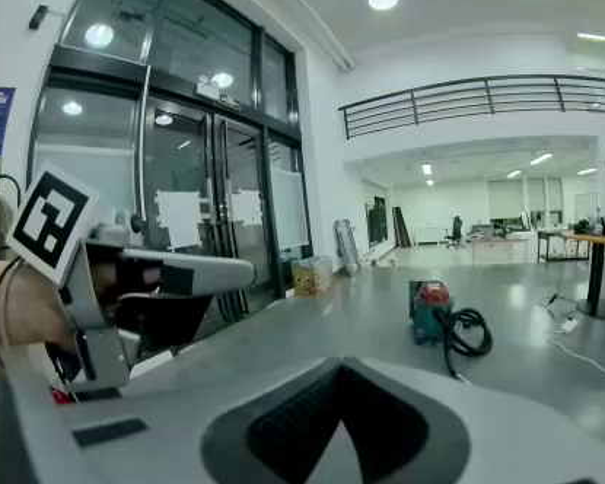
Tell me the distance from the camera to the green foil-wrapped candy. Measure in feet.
Not in the image.

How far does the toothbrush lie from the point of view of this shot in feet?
Toothbrush not visible.

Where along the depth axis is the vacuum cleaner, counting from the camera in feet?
4.8

